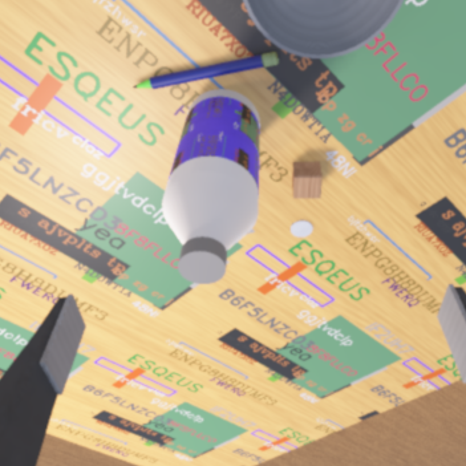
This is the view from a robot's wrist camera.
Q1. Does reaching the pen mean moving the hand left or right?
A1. left

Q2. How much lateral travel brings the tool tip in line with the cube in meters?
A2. 0.047 m right

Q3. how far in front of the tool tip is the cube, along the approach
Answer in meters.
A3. about 0.280 m

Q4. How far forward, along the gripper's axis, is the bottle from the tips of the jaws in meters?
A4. about 0.171 m

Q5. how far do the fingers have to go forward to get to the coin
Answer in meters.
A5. about 0.306 m

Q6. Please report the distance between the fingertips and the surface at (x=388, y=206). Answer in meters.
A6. about 0.398 m

